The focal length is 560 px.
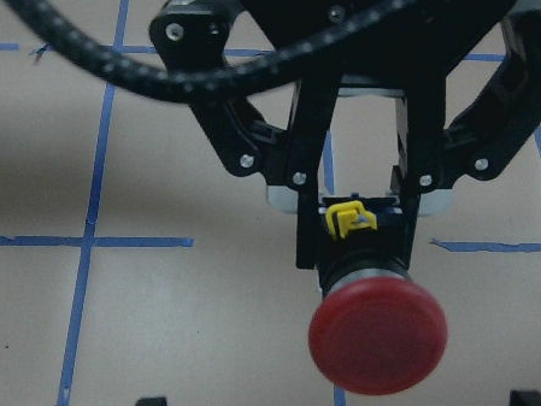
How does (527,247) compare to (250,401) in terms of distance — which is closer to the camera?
(250,401)

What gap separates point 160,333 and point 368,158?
0.28 metres

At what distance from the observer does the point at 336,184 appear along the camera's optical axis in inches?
22.78

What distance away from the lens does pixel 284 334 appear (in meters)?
0.51

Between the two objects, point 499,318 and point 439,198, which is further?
point 499,318

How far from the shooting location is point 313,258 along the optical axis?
0.867ft

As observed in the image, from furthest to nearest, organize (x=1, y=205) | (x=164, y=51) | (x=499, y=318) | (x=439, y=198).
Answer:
(x=1, y=205), (x=499, y=318), (x=439, y=198), (x=164, y=51)

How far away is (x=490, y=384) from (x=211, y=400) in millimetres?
250

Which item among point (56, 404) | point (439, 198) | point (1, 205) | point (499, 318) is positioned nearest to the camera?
point (439, 198)

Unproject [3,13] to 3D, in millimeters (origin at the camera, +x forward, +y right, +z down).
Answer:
(672, -315, -223)

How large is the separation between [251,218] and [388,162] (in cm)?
16.0

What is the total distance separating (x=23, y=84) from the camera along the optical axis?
62.9 cm

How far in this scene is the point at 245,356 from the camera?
1.649ft

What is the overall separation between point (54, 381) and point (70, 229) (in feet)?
0.47

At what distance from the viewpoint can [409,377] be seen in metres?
0.24

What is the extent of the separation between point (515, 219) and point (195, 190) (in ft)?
1.08

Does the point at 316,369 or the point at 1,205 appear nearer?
the point at 316,369

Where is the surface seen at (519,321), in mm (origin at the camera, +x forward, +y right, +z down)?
(520, 236, 112)

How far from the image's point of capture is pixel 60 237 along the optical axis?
21.65 inches

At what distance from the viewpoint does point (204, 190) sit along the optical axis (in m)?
0.57

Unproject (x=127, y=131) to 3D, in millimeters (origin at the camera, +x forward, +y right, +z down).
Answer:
(604, -153, -76)

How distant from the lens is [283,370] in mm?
497

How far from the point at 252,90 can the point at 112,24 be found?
1.829 ft
